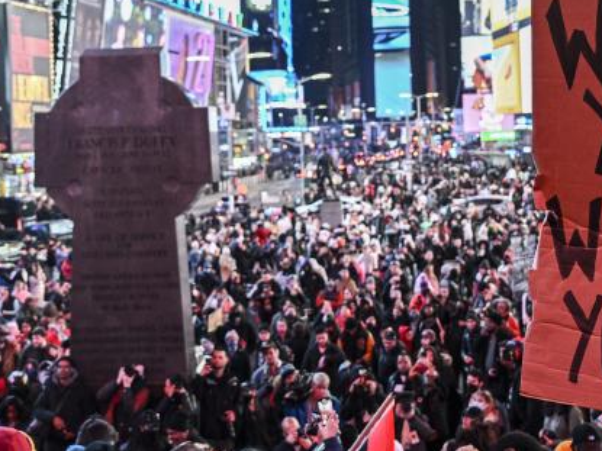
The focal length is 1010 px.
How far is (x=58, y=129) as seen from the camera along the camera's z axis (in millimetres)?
12029

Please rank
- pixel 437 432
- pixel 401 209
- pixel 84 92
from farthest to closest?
pixel 401 209 → pixel 84 92 → pixel 437 432

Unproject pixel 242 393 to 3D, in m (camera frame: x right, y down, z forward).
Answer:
(-0.54, 1.63, 10.31)

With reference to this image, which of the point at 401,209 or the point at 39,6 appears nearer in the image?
the point at 401,209

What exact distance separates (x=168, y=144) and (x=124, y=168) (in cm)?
60

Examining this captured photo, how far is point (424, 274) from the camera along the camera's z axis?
16049 mm

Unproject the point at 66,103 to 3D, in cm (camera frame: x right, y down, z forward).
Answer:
(-266, -141, 1195)

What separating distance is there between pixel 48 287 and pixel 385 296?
25.0 ft

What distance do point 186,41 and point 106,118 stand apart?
68.0 metres

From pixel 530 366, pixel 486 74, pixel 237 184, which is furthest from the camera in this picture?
pixel 486 74

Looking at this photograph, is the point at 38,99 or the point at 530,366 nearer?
the point at 530,366

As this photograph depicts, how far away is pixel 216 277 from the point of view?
60.0 feet

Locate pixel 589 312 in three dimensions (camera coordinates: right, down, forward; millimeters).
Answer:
(964, 294, 3345)

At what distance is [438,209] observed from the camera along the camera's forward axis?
123ft

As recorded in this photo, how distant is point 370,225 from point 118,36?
3726 centimetres

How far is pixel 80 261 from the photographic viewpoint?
39.5 ft

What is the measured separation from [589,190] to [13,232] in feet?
122

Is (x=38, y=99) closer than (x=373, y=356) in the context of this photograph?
No

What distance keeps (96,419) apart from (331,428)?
182 cm

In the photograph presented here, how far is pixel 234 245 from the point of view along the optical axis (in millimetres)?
22613

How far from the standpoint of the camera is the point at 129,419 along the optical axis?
34.2 ft

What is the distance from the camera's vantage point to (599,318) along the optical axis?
10.9 ft

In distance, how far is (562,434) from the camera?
27.3ft
